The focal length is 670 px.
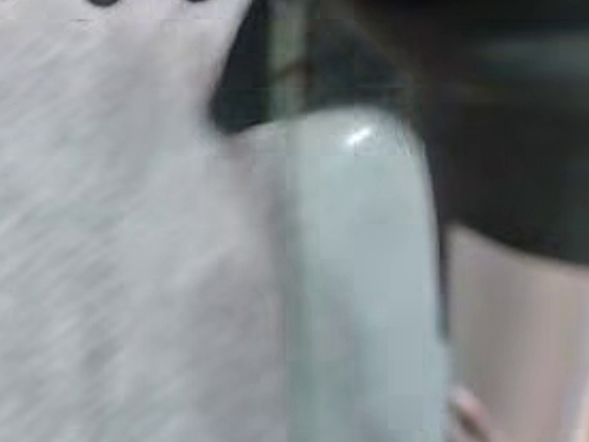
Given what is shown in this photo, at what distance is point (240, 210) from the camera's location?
2.389 ft

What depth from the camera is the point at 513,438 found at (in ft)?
0.242

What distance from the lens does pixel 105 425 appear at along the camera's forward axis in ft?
1.995

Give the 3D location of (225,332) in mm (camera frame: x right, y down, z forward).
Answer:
(-73, 113, 689)

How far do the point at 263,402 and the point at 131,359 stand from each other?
0.144 meters

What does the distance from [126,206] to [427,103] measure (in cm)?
63.6

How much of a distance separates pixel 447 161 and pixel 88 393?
60.9 centimetres

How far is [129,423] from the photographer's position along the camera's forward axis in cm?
61.9

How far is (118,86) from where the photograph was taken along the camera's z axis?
2.254ft

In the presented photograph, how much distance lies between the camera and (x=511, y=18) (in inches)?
1.75

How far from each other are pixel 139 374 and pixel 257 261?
0.174 metres

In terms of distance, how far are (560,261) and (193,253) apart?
0.646 m

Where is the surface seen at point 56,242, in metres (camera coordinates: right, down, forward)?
(-0.232, 0.022, 0.622)

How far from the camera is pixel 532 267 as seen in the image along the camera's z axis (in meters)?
0.059

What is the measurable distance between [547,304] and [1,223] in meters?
0.618

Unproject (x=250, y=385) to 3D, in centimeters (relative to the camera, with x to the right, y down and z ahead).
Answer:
(-4.7, 16.4, 68.9)

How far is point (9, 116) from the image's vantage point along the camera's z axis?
0.626m

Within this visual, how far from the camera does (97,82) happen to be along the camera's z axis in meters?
0.678
